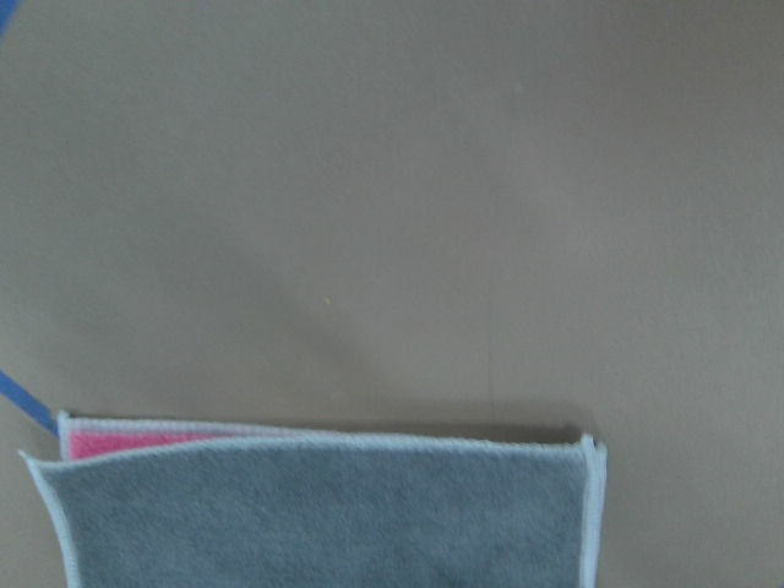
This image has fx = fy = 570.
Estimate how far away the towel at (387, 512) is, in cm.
26.8
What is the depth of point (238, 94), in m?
0.215
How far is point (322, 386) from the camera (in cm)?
24.8
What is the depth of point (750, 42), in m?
0.193
